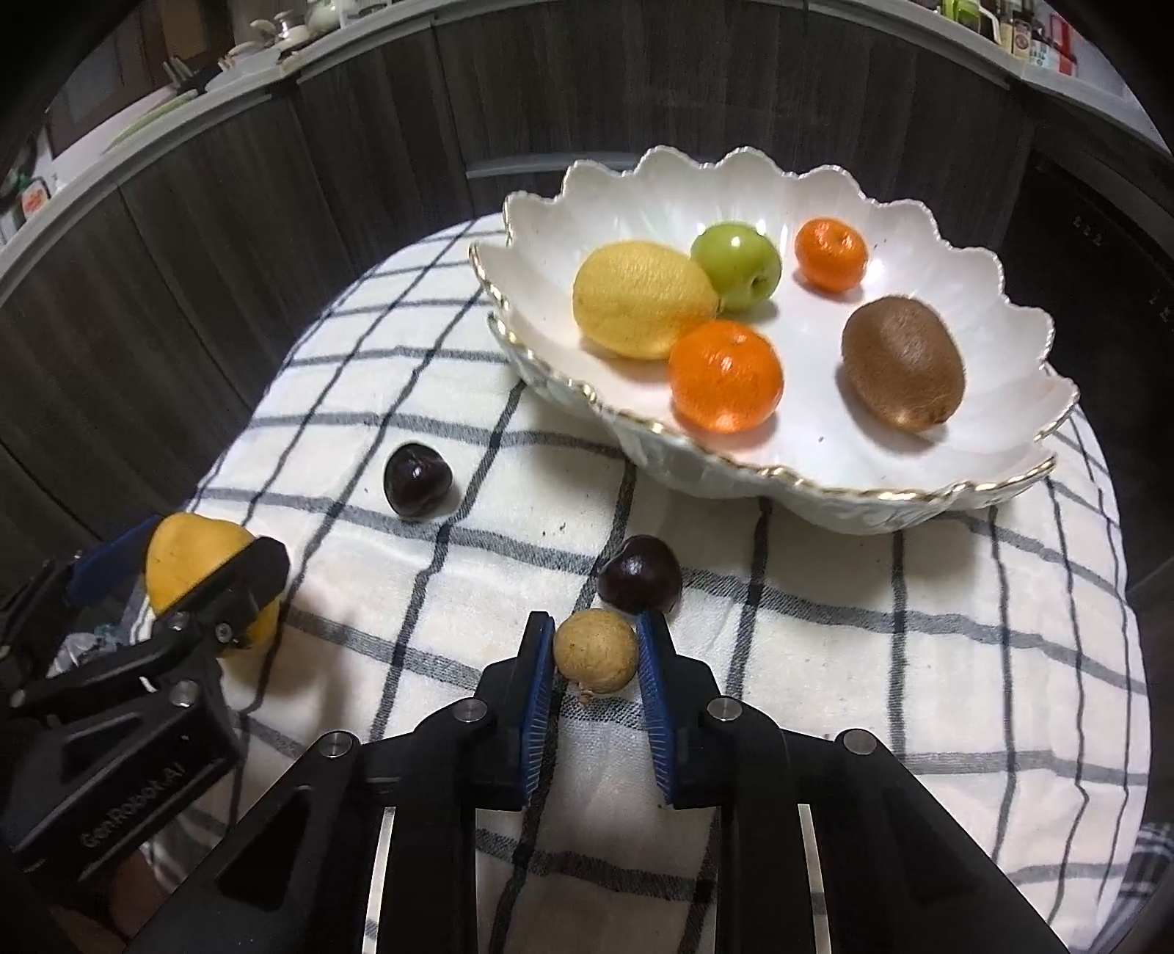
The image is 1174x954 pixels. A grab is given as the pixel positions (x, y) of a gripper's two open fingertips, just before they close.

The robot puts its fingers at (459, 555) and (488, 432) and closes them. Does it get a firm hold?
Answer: No

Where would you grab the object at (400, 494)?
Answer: [[372, 525], [472, 458]]

